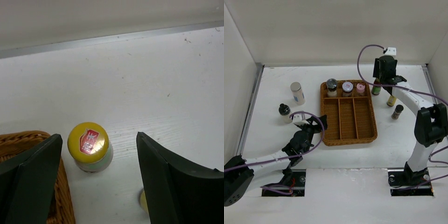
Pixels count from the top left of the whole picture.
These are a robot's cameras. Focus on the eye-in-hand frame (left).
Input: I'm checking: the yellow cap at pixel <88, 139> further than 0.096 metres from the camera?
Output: Yes.
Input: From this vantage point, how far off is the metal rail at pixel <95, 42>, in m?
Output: 0.395 metres.
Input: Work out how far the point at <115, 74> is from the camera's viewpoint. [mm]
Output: 373 millimetres.
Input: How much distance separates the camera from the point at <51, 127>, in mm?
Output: 334 millimetres.
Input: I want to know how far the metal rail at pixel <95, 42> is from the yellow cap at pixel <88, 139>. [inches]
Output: 12.0 inches.
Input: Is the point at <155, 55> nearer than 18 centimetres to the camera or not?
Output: No.
